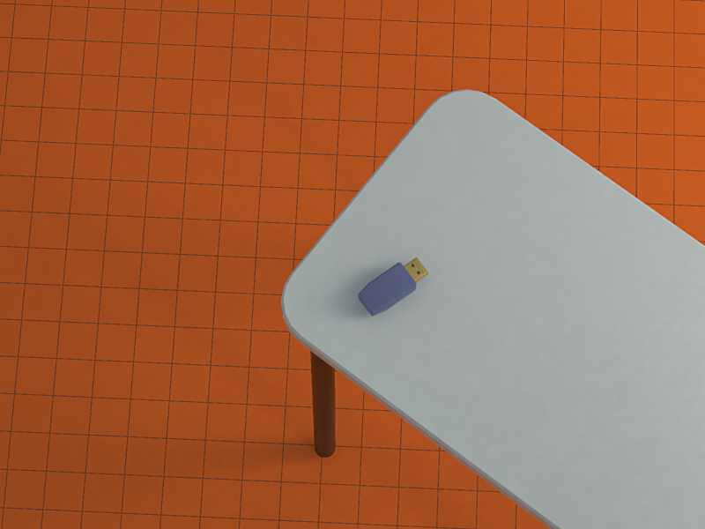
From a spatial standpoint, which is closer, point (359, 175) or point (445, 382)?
point (445, 382)

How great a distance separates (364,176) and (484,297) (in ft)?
0.823

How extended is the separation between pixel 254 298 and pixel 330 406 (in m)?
0.123

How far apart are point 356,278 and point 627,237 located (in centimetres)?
10.8

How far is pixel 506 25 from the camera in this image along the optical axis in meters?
1.182

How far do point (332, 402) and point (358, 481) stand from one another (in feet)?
0.305

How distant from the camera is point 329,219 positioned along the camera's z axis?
45.20 inches

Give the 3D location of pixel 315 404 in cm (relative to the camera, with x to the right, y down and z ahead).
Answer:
(-1.6, 6.1, 102.4)

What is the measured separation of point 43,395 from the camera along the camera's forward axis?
3.670 feet

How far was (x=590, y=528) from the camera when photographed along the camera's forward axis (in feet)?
2.906

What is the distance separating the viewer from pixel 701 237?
1.146 metres

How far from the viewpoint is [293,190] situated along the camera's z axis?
3.782ft

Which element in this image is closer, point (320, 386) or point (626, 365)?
point (626, 365)

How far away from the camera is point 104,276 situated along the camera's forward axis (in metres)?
1.138

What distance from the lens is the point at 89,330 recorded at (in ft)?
3.705

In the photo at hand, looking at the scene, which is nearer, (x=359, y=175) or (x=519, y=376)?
(x=519, y=376)

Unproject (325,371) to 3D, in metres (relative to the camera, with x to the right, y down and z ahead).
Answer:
(-0.011, 0.045, 0.971)
